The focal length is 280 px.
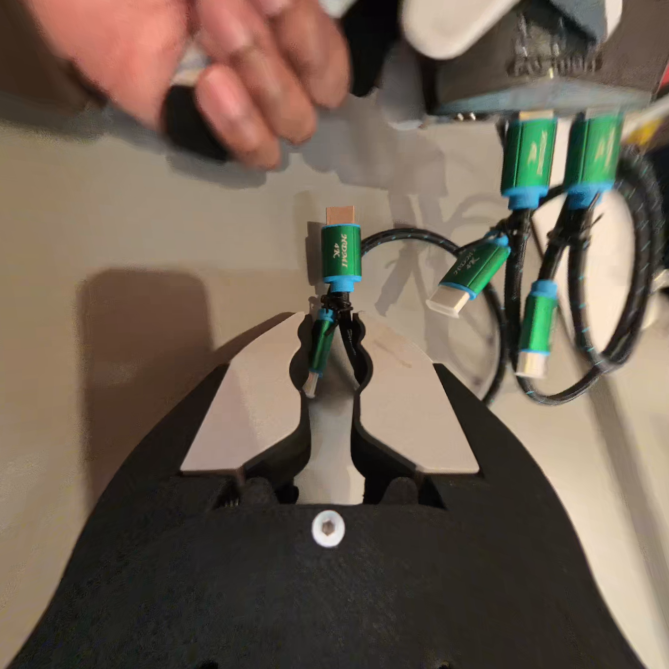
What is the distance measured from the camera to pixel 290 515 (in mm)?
52

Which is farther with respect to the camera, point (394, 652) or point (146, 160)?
point (146, 160)

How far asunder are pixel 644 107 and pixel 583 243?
5.3 centimetres

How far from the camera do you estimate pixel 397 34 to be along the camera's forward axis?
121 mm

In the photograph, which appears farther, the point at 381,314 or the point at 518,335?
the point at 381,314

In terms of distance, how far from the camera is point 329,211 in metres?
0.137

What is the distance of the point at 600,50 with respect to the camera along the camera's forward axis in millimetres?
101

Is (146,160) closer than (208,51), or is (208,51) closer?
(208,51)

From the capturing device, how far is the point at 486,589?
0.140 feet

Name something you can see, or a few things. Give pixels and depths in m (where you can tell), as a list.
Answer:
- small green plug (320, 347): 0.132 m
- pale desk (108, 217): 0.122 m
- thin braided cable (349, 344)

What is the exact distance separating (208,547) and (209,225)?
0.133 meters

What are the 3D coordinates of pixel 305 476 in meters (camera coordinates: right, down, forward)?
(-0.014, 0.069, 0.136)

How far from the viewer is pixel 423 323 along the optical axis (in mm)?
180

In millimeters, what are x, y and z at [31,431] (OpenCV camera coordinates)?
(-109, 35, 101)

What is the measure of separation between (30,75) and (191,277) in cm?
7.5

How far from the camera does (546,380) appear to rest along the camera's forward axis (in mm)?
219

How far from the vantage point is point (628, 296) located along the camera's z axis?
0.603ft

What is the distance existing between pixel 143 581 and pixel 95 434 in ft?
0.293
